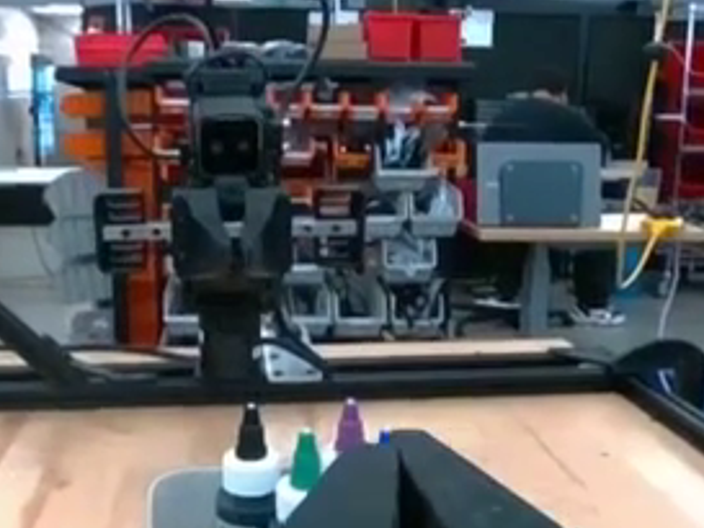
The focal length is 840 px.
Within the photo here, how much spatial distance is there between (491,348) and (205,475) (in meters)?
0.51

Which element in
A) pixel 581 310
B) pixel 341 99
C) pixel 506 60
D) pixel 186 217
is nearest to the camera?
pixel 186 217

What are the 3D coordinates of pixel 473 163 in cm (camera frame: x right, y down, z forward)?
(33.4, -27.7, 238.5)

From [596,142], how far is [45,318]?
2268 millimetres

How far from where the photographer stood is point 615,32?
4755mm

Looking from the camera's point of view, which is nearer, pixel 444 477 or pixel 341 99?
pixel 444 477

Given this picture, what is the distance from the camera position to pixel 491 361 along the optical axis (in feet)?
2.69

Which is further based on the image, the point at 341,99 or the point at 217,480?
the point at 341,99

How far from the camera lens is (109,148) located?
2.49 meters

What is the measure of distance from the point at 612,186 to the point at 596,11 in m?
2.37

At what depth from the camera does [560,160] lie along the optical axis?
2334 mm

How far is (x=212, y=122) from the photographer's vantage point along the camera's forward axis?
1.864 feet

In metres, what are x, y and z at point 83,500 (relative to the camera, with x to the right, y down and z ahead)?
(-0.181, 0.160, 0.545)

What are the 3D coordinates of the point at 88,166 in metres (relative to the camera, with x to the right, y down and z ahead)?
(-0.835, -0.308, 2.632)

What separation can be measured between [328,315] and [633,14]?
329.0 cm

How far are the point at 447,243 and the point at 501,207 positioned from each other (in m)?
0.19

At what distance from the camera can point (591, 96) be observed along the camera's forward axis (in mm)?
4756

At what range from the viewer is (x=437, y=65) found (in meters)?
2.25

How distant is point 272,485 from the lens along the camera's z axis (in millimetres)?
379

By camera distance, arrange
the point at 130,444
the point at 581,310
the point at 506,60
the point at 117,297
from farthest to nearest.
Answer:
the point at 506,60 → the point at 581,310 → the point at 117,297 → the point at 130,444

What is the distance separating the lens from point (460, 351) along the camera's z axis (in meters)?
0.87

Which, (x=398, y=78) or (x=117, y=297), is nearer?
(x=398, y=78)

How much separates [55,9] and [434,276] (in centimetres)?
331.6
